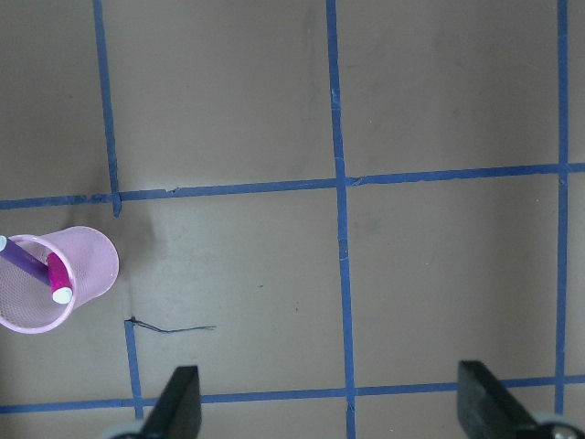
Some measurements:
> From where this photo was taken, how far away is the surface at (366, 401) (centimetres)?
Approximately 49.0 cm
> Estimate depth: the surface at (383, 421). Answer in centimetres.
Approximately 49.2 cm
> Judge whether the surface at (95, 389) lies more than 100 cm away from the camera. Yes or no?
No
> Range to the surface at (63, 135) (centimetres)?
Approximately 46.0 cm
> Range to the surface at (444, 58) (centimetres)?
Approximately 44.4 cm
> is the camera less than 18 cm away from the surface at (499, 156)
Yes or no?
No
